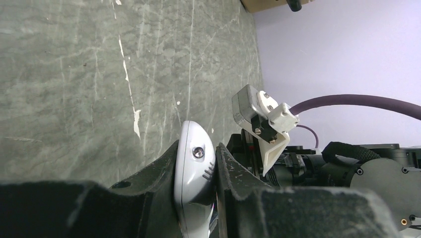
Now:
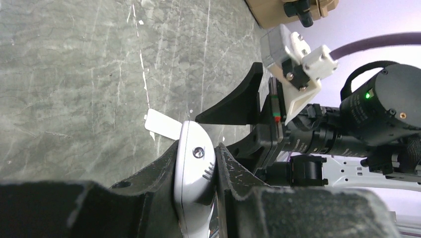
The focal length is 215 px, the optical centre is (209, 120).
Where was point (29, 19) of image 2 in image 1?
out of view
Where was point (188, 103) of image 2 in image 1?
[175, 94]
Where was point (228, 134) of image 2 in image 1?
[217, 125]
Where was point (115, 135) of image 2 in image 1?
[94, 135]
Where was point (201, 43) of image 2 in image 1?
[186, 28]
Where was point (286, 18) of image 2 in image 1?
[274, 1]
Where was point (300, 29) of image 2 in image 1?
[287, 12]
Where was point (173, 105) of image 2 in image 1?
[159, 97]
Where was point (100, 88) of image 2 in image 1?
[73, 80]
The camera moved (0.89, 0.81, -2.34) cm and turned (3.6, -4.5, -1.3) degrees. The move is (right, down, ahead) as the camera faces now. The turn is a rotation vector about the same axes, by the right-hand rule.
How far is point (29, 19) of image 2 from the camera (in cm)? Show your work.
In image 1: out of view, so can't triangulate
Estimated depth ~ 17.4 cm
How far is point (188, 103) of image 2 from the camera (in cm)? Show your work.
In image 1: (175, 94)
Lens distortion: small
With the camera's turn undone = (175, 94) rotated by (-3.6, 4.5, 1.3) degrees = (193, 107)
Shift in x = 193 - 188 = 5 px, too small to triangulate
Estimated depth ~ 33.7 cm
